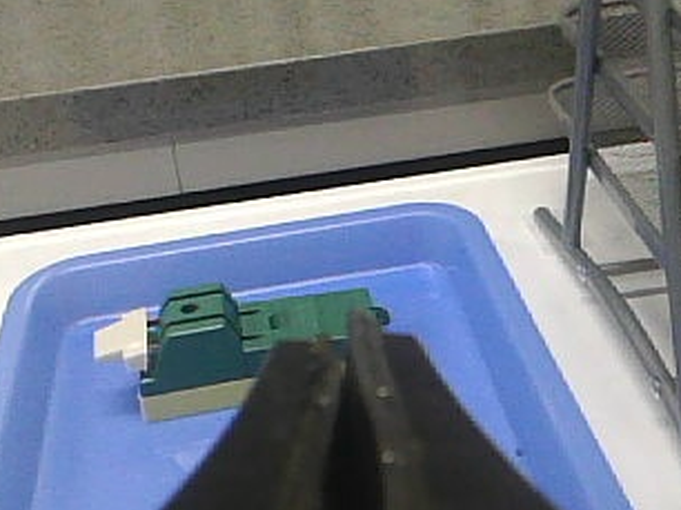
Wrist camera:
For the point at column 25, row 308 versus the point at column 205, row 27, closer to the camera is the point at column 25, row 308.
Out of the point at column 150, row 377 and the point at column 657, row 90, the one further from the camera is the point at column 150, row 377.
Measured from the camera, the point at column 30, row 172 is 71 centimeters away.
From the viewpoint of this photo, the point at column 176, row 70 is 69 centimeters away.
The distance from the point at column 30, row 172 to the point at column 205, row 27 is 16 centimeters.
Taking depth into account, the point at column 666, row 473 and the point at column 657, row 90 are 17 centimeters apart.
